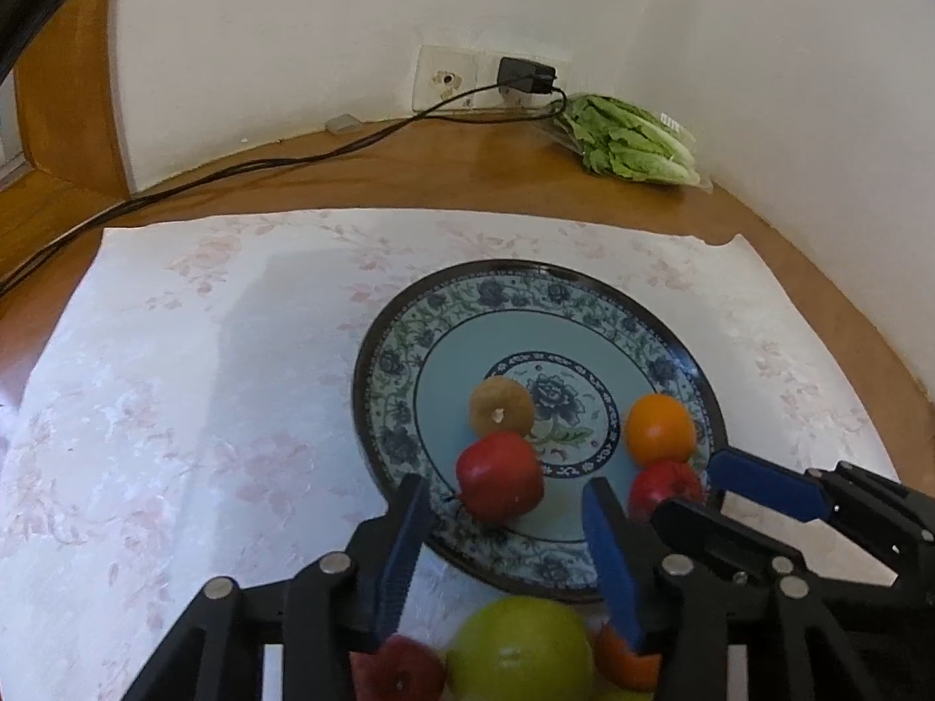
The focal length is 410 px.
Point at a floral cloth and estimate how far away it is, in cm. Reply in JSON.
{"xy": [186, 444], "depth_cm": 13.3}
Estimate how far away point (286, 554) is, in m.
0.123
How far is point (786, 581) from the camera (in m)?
0.065
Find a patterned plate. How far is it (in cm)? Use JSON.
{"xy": [587, 351], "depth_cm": 21.4}
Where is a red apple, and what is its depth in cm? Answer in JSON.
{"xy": [399, 681], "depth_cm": 8.6}
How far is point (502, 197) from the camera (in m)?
0.320
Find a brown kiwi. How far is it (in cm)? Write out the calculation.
Pixel: (502, 405)
Opposite edges: (469, 407), (534, 407)
Span in the image = 534 - 469 = 65 px
Physical span ~ 2.5 cm
Depth = focal length * physical span / span in the image = 410 * 2.5 / 65 = 15.8 cm
